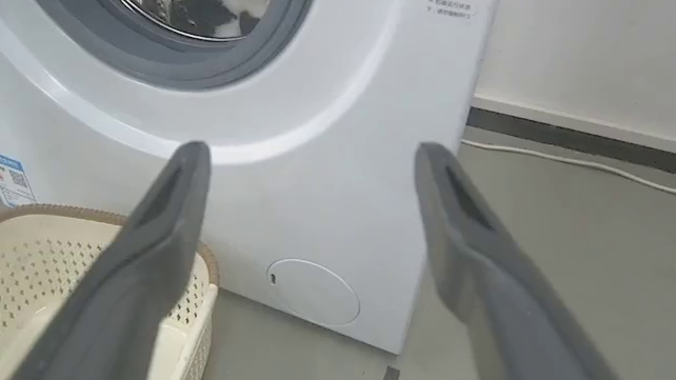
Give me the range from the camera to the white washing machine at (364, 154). 45.6 cm
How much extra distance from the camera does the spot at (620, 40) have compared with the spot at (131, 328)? 75.9 cm
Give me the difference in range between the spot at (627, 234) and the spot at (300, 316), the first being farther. 19.1 cm
